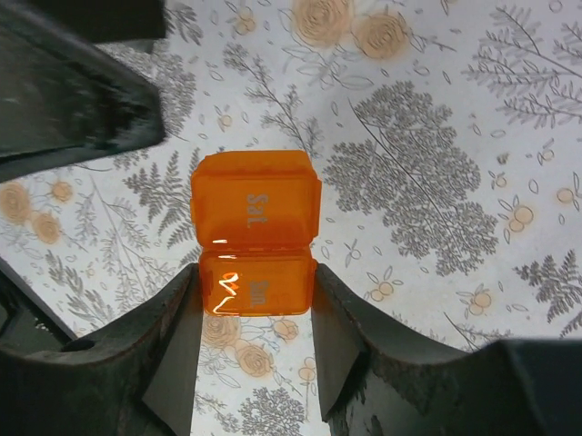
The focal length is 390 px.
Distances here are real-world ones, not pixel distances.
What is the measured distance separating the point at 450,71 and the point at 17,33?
24.1 centimetres

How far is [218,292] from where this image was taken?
5.28 inches

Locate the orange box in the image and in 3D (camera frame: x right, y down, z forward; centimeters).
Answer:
[255,204], at (-1.1, -0.4, 12.1)

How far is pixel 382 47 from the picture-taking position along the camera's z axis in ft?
0.83

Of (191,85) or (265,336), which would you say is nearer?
(191,85)

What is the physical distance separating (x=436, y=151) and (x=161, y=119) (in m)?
0.21

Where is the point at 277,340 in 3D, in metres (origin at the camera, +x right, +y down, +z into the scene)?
(-0.011, 0.094, 0.302)

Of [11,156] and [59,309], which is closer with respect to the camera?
[11,156]

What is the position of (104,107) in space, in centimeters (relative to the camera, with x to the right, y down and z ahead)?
(-3.6, -2.1, 7.4)

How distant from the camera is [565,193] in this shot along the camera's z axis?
24.7 centimetres

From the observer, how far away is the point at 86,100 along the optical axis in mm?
72

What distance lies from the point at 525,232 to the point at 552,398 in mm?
254

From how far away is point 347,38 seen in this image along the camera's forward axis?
0.840 ft

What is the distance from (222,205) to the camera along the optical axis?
0.396ft

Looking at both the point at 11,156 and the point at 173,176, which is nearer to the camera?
the point at 11,156

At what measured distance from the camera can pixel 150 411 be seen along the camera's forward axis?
0.07 metres

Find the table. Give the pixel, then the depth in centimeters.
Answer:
[460, 109], 25.0 centimeters

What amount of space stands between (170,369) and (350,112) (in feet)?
0.70

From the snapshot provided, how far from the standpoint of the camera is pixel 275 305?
5.48 inches
